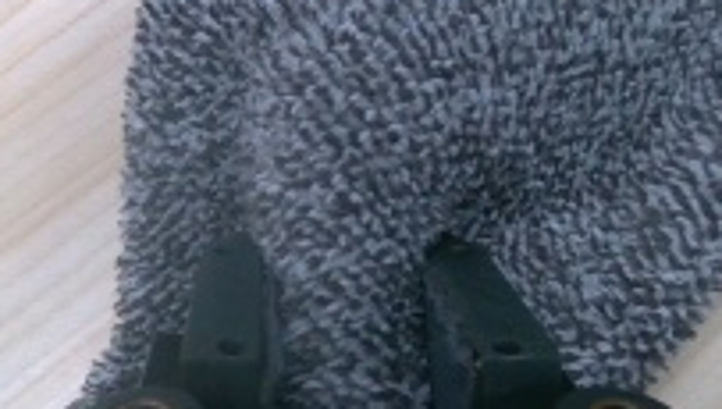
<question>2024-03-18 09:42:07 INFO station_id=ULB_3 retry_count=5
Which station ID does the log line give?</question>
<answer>The station ID in the log line is ULB_3.</answer>
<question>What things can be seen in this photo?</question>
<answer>A fuzzy cloth, two dark gripper fingers and a pale wood-look surface are in view.</answer>
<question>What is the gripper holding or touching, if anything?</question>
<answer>The gripper's two fingers are spread apart and appear to be pressing against a fuzzy grey cloth.</answer>
<question>Please give distance of pixel 545,151 from the grey cloth @ 503,69. In cm, please.</question>
<answer>1.2cm</answer>
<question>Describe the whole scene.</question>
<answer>A fuzzy, mottled grey cloth lies on a light surface with a wood-grain look and fills most of the view. Two dark gripper fingers reach in from the bottom edge, set apart from each other. The picture is somewhat blurry.</answer>
